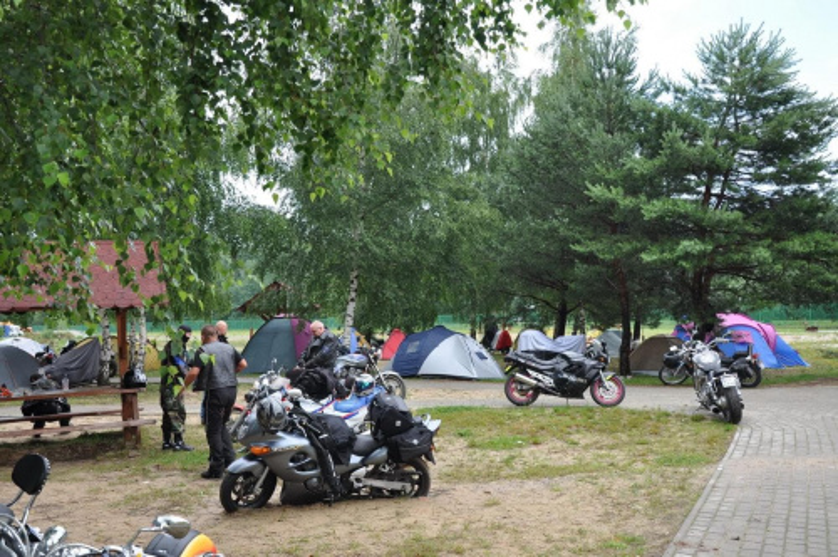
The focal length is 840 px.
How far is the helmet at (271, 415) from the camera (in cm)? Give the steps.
Opposite edges: (273, 393), (273, 433)
Physical size ≈ 34.1 cm
Size in the image = 433 − 393 = 40 px
Distance from the camera = focal length × physical size ÷ size in the image = 840 × 34.1 ÷ 40 = 716.1 cm
